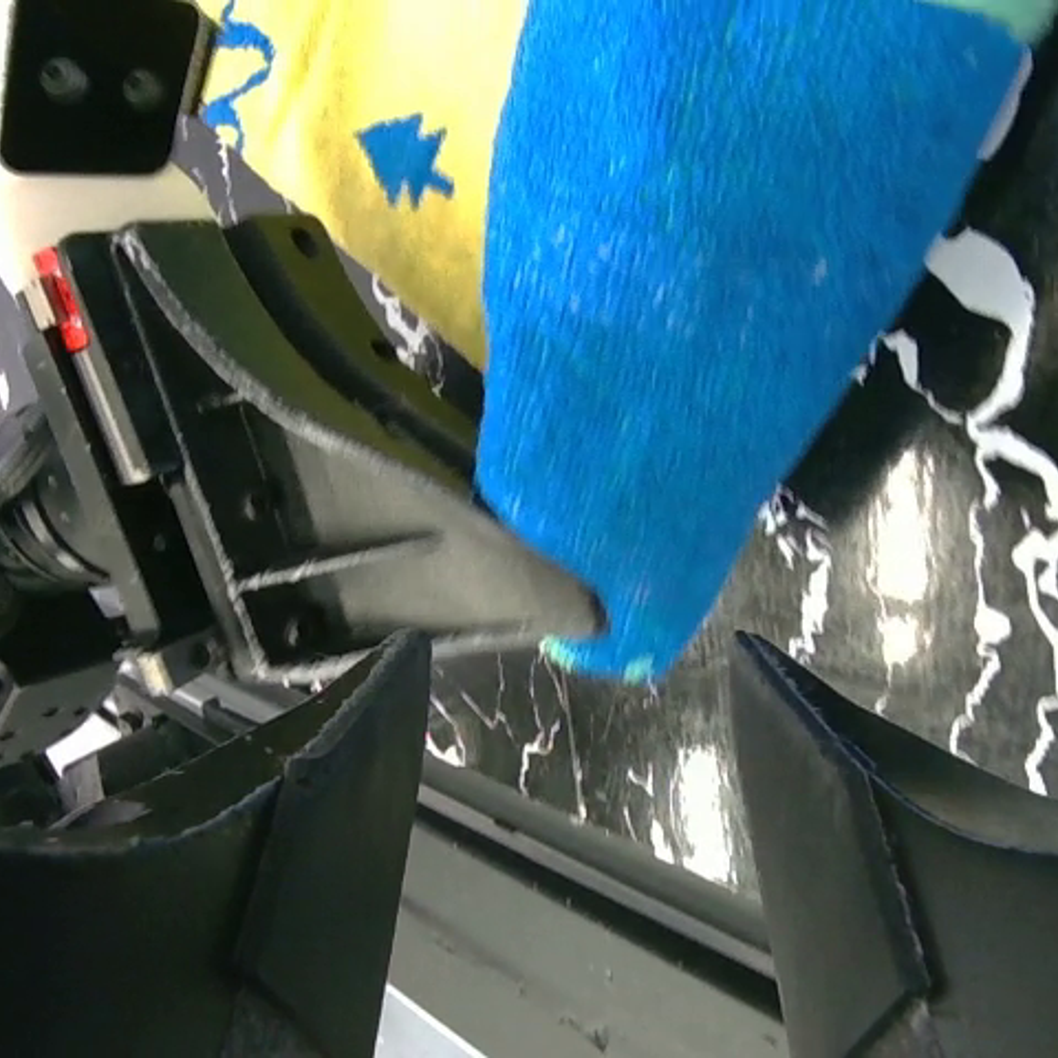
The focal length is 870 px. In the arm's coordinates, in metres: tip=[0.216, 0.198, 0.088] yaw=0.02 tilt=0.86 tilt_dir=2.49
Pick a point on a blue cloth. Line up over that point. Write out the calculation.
Blue cloth: at (721, 289)
Going straight down, the gripper lands at: (798, 529)
Offset right in the image ≈ 0.015 m, after correcting for the viewing angle (in raw pixels, the point is left of the landing spot)
Offset up in the image ≈ 0.060 m
Image right, in the arm's axes = (cos(yaw), sin(yaw)) = (cos(0.02), sin(0.02)) = (1.000, 0.020)
Image up, in the arm's axes = (-sin(yaw), cos(yaw)) = (-0.020, 1.000)
Move = offset right · image right + offset up · image up = 0.015 · (1.000, 0.020) + 0.060 · (-0.020, 1.000) = (0.014, 0.060) m
Goal = tip + move = (0.216, 0.198) + (0.014, 0.060) = (0.230, 0.258) m
Length of the move = √(0.014² + 0.060²) = 0.062 m
Lined up to begin with (within 0.02 m)? 0.062 ≥ 0.02, so no
